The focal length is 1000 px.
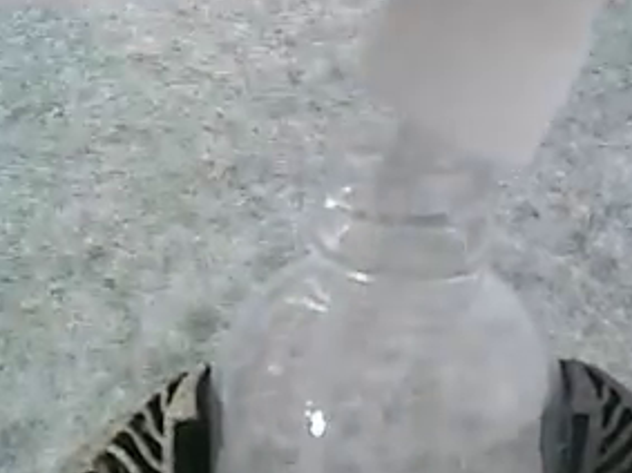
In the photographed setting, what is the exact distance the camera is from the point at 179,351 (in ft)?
0.899

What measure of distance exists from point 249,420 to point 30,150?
0.743 ft

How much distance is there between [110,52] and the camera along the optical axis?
0.361 metres

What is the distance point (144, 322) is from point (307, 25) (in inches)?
5.67

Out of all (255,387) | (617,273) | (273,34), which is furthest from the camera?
(273,34)

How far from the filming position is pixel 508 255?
29.8cm

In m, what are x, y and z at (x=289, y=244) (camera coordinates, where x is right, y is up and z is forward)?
(-0.008, -0.002, 0.300)

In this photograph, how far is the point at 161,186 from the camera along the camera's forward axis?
31.6cm

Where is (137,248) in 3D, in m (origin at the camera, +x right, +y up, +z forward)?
(-0.051, -0.003, 0.299)

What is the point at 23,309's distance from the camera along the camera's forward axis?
0.932 feet

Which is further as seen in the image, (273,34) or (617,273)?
(273,34)

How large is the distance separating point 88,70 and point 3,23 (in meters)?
0.042

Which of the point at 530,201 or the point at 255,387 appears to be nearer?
the point at 255,387

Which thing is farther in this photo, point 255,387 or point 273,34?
point 273,34

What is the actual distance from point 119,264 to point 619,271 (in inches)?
5.74

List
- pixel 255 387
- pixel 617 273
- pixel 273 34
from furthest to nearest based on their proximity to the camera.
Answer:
pixel 273 34 > pixel 617 273 > pixel 255 387

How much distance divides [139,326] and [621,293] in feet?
0.448

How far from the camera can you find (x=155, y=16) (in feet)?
1.231

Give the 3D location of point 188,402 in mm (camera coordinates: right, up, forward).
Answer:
(-14, -19, 119)

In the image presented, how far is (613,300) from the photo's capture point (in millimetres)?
287

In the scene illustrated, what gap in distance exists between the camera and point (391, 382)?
0.119m

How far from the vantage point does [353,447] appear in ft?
0.393

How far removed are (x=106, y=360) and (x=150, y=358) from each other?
0.011 meters
